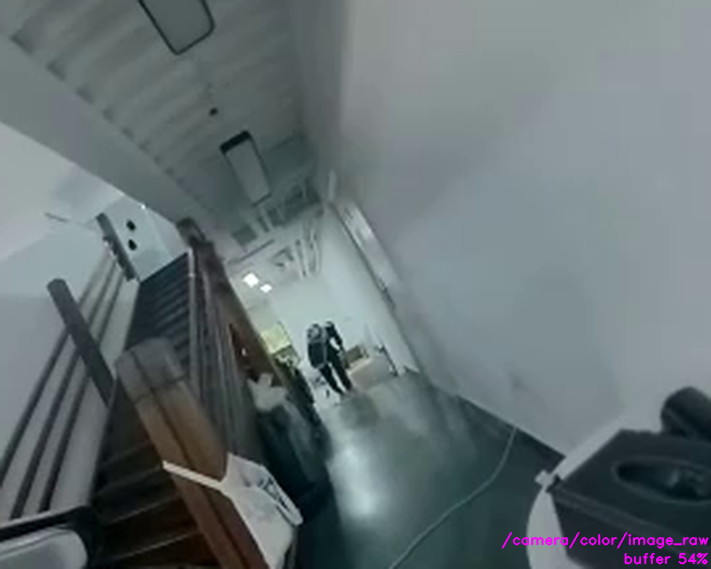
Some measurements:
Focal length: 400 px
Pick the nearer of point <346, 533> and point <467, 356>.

Point <346, 533>, by the look of it.

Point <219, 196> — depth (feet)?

It's 12.2 feet away.

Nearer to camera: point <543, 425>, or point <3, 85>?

Should be point <3, 85>.

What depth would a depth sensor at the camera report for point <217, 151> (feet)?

That's 9.7 feet.

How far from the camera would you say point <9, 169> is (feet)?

Maybe 13.6 feet.

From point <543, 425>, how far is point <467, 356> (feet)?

About 2.6 feet.

